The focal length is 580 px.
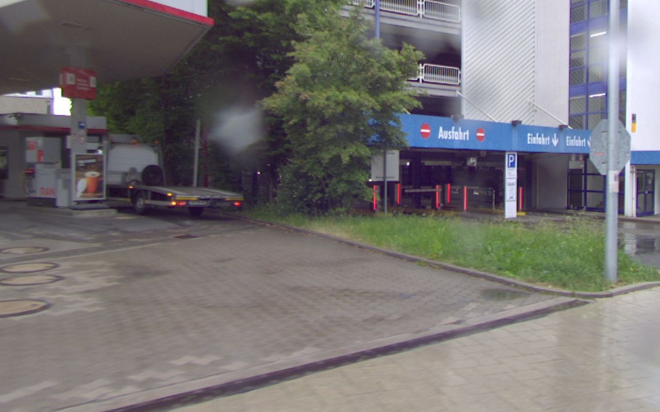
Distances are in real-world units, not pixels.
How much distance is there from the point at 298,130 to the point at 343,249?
536 cm

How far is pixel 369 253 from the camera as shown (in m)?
10.3

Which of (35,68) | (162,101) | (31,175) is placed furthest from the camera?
(162,101)

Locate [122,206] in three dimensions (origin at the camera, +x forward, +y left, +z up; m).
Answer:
(20.49, 7.04, 0.02)

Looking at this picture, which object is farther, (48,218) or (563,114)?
(563,114)

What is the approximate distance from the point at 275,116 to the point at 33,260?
32.3ft

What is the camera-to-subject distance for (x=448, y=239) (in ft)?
32.6

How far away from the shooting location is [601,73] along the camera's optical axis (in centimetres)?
3008

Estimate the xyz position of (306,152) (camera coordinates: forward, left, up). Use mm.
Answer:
(16170, 617, 1437)

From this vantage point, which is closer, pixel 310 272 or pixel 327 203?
pixel 310 272

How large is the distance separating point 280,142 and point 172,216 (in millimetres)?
4282

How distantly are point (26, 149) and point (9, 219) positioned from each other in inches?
147

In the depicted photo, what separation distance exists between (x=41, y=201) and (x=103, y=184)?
1860 millimetres

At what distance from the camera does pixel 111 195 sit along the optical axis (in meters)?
19.3

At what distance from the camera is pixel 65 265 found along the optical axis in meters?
8.74

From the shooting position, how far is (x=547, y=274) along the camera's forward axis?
782 centimetres

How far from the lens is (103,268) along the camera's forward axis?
8645 mm

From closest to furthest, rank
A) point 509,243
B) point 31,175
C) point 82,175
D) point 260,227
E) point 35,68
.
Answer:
point 509,243, point 260,227, point 82,175, point 31,175, point 35,68

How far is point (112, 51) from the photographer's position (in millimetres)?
17686

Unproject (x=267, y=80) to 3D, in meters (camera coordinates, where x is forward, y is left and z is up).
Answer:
(18.03, 1.90, 3.73)

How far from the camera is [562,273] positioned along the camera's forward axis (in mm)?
7715

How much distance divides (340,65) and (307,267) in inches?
384

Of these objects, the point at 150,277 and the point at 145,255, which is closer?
the point at 150,277
